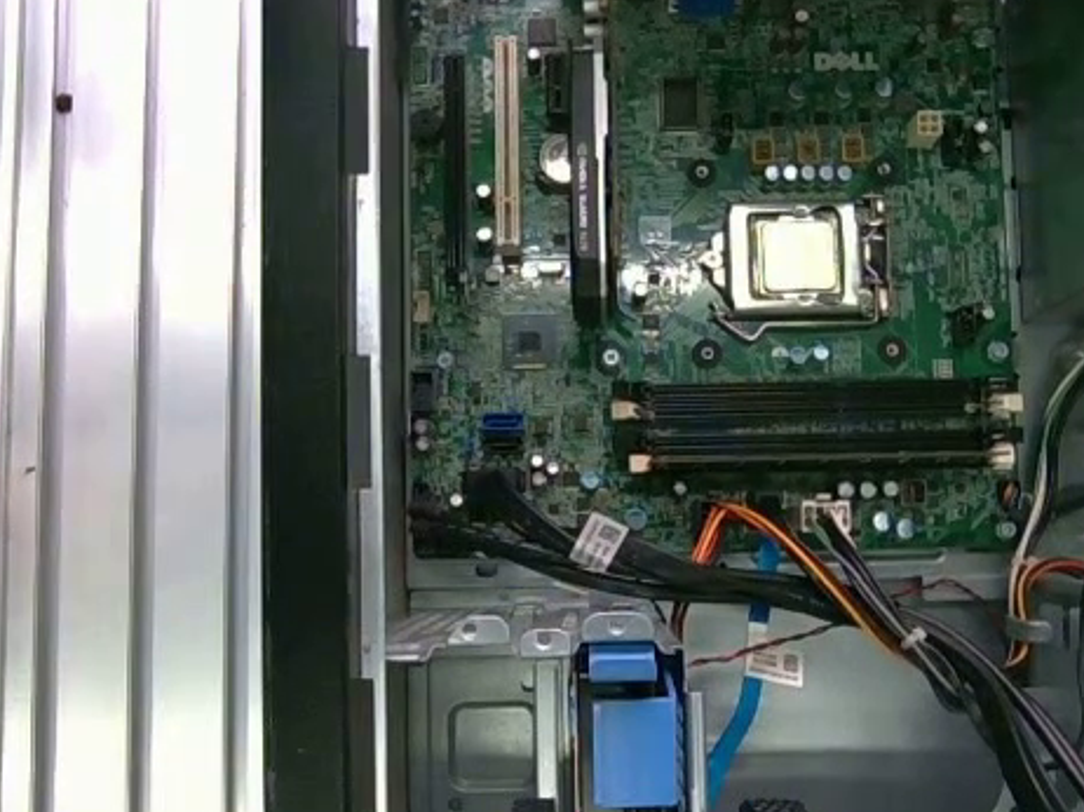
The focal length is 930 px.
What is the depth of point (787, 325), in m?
0.380
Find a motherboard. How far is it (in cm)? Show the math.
Pixel: (705, 278)
Endpoints: (410, 255), (1006, 258)
Apparent span = sqrt((1006 - 410)**2 + (258 - 255)**2) = 596 px
Actual span ~ 24.8 cm
Distance = focal length * actual span / apparent span = 930 * 24.8 / 596 = 38.7 cm
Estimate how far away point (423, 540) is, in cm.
37.1
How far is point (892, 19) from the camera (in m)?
0.392
